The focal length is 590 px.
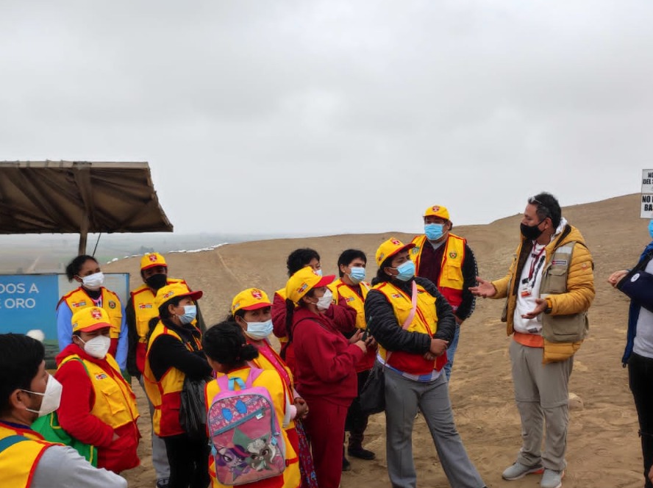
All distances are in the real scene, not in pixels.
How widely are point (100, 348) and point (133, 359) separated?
2059 millimetres

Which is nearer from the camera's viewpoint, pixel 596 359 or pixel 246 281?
pixel 596 359

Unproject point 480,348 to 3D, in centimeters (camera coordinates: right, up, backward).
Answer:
(277, -189, -1051)

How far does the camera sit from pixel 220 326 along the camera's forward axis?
3197 mm

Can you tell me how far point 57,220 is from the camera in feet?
23.3

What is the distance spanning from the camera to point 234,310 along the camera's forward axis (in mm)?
3708

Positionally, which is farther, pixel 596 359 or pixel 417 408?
pixel 596 359

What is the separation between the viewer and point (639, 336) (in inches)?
160

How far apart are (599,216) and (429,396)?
24566 millimetres

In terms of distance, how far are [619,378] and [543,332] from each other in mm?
3749

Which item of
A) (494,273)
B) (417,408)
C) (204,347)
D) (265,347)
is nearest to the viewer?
(204,347)

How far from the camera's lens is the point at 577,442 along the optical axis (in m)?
5.66

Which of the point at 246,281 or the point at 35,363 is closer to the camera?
the point at 35,363

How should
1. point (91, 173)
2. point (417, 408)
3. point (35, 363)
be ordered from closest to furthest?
1. point (35, 363)
2. point (417, 408)
3. point (91, 173)

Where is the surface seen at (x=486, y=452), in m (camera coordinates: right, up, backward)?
(1.61, -2.10, -5.81)

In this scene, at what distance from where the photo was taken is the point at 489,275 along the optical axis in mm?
17362

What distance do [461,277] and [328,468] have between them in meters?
2.84

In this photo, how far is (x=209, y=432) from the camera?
3.04m

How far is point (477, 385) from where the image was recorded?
823 cm

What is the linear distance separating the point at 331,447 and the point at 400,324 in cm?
104

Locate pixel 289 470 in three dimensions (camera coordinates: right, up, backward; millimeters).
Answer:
(-202, -1234, -3157)

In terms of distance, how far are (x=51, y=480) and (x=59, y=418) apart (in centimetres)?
133

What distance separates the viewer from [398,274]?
456 cm
